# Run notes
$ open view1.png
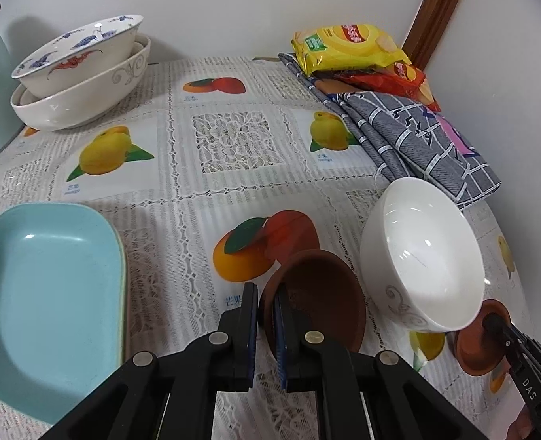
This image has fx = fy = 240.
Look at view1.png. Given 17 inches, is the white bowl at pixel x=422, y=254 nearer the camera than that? yes
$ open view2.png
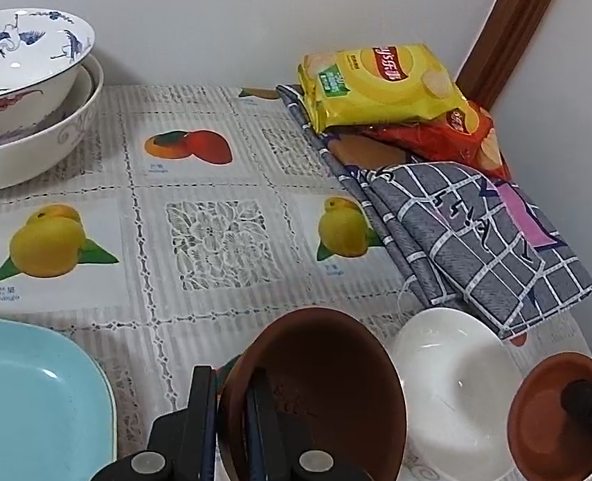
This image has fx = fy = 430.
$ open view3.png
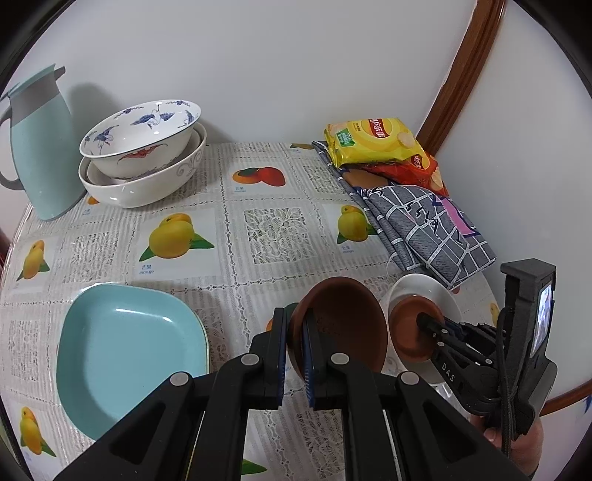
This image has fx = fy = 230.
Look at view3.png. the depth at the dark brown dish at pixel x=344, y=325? 5.2 inches
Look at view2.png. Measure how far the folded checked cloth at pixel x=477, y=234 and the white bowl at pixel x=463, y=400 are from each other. 7.1 inches
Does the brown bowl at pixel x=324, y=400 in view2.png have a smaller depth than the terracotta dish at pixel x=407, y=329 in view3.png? yes
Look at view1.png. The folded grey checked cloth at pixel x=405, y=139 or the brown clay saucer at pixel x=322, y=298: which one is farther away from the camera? the folded grey checked cloth
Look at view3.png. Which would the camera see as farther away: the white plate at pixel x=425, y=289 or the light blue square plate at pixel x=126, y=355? the white plate
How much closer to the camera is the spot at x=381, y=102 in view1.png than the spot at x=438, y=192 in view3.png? 4.7 inches
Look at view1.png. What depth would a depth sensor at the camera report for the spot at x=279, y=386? 5.1 inches
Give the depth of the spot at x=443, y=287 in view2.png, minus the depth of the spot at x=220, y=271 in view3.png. 4.4 inches
